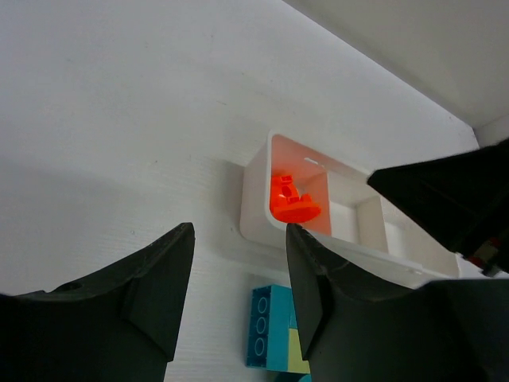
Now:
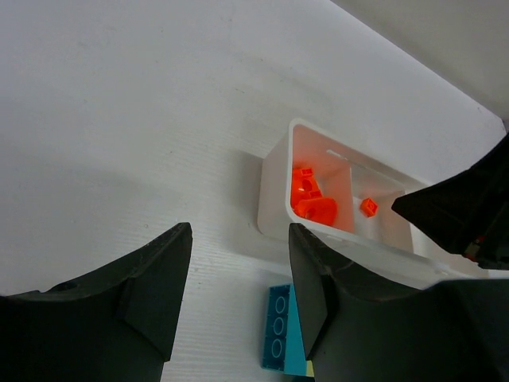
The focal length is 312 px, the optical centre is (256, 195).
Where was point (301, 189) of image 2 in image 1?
[281, 195]
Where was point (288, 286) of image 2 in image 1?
[269, 288]
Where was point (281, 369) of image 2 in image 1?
[264, 366]
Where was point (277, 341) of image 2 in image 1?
[259, 340]
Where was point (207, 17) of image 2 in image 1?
[189, 33]
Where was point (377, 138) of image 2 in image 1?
[353, 146]
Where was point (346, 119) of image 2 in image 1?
[323, 129]
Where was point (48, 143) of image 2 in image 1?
[36, 154]
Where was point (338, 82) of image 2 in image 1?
[315, 94]
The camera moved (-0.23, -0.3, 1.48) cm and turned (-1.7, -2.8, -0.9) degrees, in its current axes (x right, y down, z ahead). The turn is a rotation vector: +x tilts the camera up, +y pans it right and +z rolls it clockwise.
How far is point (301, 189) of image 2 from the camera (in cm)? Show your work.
Same point in image 1: (281, 195)
Lens distortion: small
With the camera's turn undone = (281, 195) rotated by (1.7, 2.8, 0.9) degrees = (297, 186)
Parallax in x = 297 − 301 = -4 px, too small to triangulate
Depth ≈ 30.6 cm
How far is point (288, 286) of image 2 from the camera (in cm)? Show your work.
Same point in image 1: (269, 288)
Lens distortion: small
With the camera's turn undone = (269, 288) rotated by (1.7, 2.8, 0.9) degrees = (283, 279)
Parallax in y = 279 − 286 = -7 px, too small to triangulate
Depth ≈ 24.7 cm
